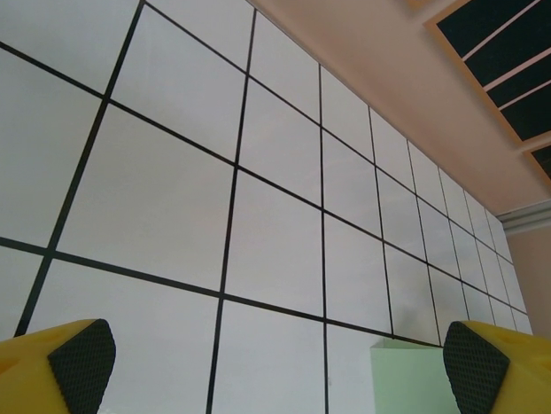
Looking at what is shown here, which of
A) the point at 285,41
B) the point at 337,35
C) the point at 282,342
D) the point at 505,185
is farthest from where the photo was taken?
the point at 505,185

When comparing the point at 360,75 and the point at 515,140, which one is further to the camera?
the point at 515,140

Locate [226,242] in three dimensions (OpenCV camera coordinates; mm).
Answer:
(-34, 24, 240)

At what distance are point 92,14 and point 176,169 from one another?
11.5 centimetres

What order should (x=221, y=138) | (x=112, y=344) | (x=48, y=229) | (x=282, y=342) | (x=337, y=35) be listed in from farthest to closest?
1. (x=337, y=35)
2. (x=221, y=138)
3. (x=282, y=342)
4. (x=48, y=229)
5. (x=112, y=344)

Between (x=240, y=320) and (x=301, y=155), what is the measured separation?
0.17 meters

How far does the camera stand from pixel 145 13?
259 mm

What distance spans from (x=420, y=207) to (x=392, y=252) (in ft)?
0.41

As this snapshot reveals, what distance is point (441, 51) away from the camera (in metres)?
0.44

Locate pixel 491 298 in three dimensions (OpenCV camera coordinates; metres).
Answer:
(0.348, 0.147, 0.561)

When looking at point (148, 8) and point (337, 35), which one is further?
point (337, 35)

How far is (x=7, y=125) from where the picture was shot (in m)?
0.17

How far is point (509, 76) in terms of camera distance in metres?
0.48

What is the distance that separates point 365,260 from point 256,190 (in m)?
0.14

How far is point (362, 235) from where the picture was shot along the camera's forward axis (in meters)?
0.36

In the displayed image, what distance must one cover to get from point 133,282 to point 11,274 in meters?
0.06

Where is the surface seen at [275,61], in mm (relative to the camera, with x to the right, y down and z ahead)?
(0, -148, 356)

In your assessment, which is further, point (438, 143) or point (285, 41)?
point (438, 143)

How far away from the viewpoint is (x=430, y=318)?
401mm

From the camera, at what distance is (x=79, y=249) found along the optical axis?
0.18m

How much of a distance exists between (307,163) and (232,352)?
187mm

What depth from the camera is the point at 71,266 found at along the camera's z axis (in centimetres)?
17.1

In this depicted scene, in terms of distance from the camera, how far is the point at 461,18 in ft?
1.33
